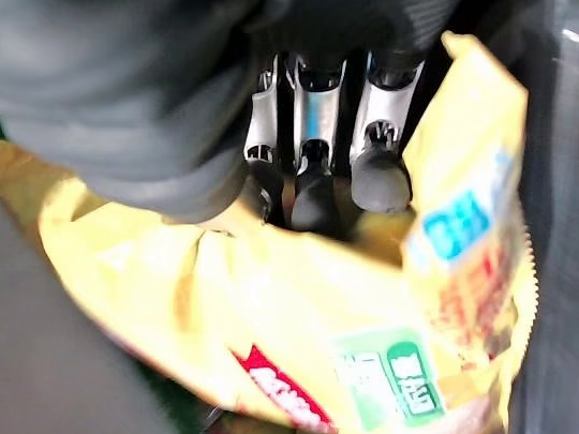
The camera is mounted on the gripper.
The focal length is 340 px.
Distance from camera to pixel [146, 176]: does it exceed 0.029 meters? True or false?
True

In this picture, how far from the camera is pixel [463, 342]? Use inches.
Its depth is about 4.0 inches.

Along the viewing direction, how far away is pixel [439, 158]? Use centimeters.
About 9.5 centimeters from the camera.

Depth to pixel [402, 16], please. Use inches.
About 3.0 inches from the camera.

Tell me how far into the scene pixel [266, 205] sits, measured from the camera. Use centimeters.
It's about 10.1 centimeters away.

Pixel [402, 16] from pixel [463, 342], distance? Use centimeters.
They're about 8.6 centimeters apart.

